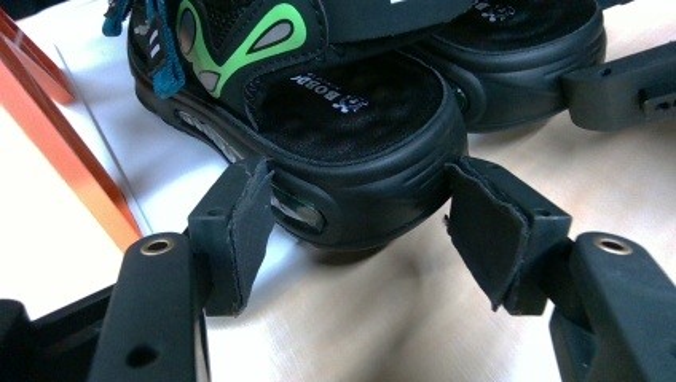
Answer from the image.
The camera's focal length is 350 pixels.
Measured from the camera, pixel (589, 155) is 14.3 centimetres away.
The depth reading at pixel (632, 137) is 14.7 centimetres.
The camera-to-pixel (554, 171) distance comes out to 13.9 centimetres.
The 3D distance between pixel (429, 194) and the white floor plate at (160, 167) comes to 11.1 centimetres.
